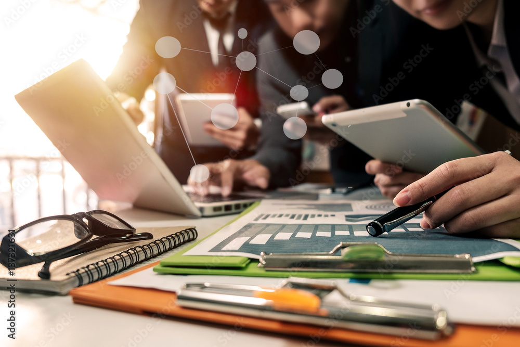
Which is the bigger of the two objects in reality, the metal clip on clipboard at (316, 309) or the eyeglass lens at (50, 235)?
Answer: metal clip on clipboard
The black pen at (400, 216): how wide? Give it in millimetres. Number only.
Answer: 12
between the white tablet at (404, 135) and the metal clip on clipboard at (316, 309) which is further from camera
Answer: white tablet
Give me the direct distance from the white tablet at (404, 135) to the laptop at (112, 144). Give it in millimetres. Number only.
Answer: 286
